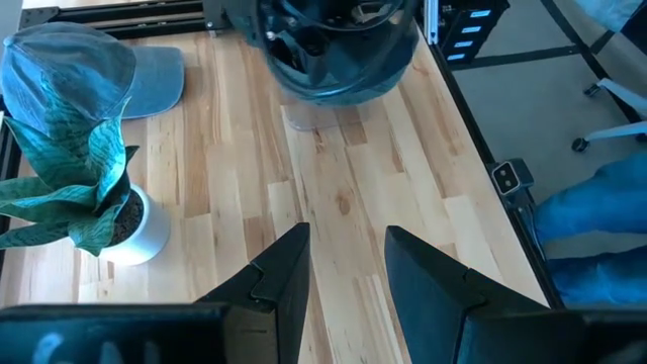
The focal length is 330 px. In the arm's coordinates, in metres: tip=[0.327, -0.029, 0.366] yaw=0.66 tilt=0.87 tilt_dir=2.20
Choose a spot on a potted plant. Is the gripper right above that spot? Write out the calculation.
Potted plant: pixel (82, 203)
Where the gripper would land: (325, 337)
Offset right in the picture ≈ -0.255 m
Offset up in the picture ≈ 0.110 m
Picture right, in the arm's axes = (cos(yaw), sin(yaw)) = (cos(0.66), sin(0.66)) = (0.790, 0.613)
Picture up, in the arm's axes = (-sin(yaw), cos(yaw)) = (-0.613, 0.790)
Move = offset right · picture right + offset up · picture up = -0.255 · (0.790, 0.613) + 0.110 · (-0.613, 0.790) = (-0.269, -0.069) m
Target = tip + move = (0.327, -0.029) + (-0.269, -0.069) = (0.058, -0.098) m
Length of the move = √((-0.269)² + (-0.069)²) = 0.278 m
Lined up (within 0.02 m)? 0.278 ≥ 0.02, so no
